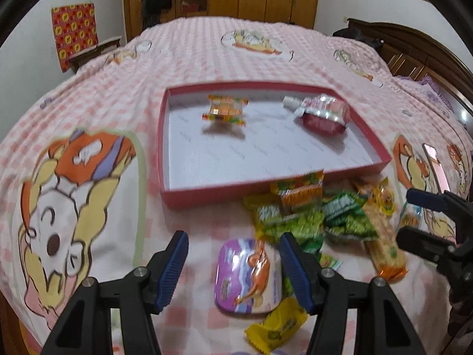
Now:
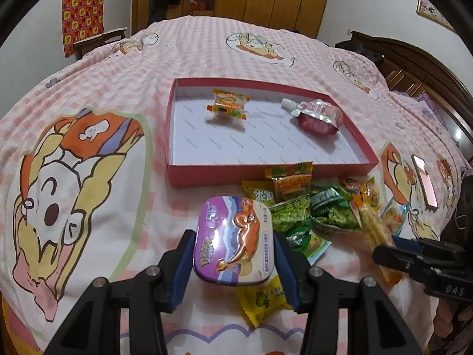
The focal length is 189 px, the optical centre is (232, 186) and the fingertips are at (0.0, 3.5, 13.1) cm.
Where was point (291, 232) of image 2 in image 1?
[302, 248]
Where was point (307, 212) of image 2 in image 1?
[320, 228]
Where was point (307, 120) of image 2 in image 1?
[313, 119]
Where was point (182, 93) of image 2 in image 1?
[176, 102]
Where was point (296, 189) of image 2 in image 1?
[306, 202]
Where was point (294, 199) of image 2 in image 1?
[306, 212]
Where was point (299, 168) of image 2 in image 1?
[309, 178]
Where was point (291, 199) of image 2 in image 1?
[302, 212]
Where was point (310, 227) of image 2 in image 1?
[322, 243]
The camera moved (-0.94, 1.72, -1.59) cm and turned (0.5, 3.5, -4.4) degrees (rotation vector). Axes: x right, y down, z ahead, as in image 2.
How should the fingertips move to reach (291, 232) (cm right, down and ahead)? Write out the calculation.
Match in image 1: (302, 248)
Lens distortion: too large to triangulate
Depth ~ 14.6 cm
Right of the camera ~ 4.8 cm
Down from the camera ~ 3.7 cm
From the fingertips = (right, down, depth) - fingertips = (4.8, 3.7, 14.6) - (0.0, 3.5, 13.1) = (4.8, 0.2, 1.5) cm
Between the fingers? maybe
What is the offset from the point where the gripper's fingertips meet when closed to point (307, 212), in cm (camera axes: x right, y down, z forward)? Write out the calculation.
Match in image 1: (320, 228)
Lens distortion: too large to triangulate
Depth ~ 15.4 cm
Right of the camera ~ 6.5 cm
Down from the camera ~ 2.3 cm
From the fingertips = (right, down, depth) - fingertips = (6.5, 2.3, 15.4) - (0.0, 3.5, 13.1) = (6.5, -1.2, 2.3) cm
Between the fingers? no
